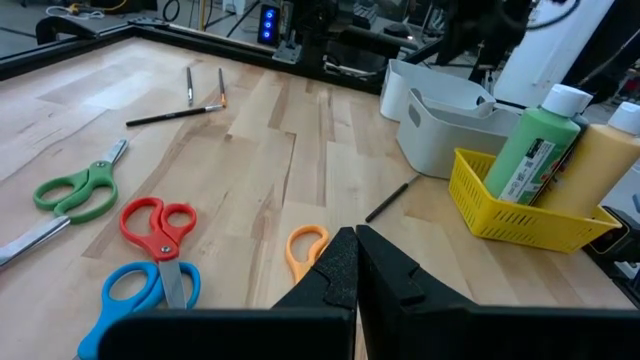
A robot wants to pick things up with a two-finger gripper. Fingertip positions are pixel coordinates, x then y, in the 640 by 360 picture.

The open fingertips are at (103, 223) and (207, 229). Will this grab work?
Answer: Yes

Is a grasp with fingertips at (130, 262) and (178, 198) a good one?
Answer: No

